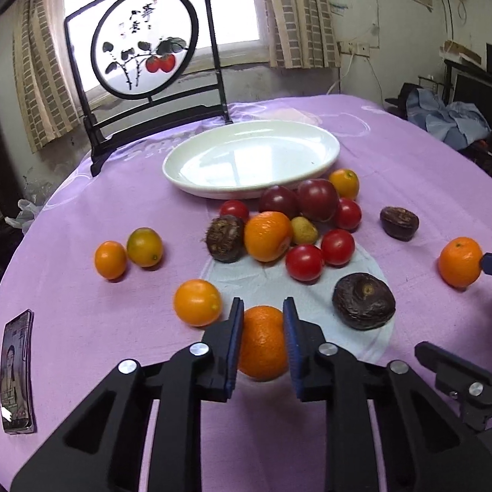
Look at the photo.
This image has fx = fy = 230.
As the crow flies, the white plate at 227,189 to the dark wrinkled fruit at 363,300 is 6 in.
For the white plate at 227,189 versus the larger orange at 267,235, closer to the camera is the larger orange.
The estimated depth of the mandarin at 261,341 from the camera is 5 in.
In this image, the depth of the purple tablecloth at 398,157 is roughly 13 in.
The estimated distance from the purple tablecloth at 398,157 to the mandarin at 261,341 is 14 in.
